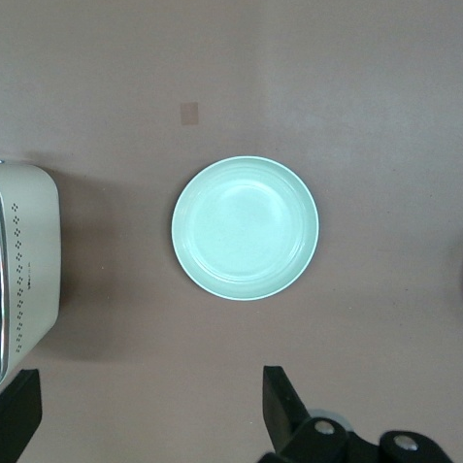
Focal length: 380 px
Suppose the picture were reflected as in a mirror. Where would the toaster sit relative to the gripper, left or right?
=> Right.
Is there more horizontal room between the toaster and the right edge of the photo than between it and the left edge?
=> Yes.
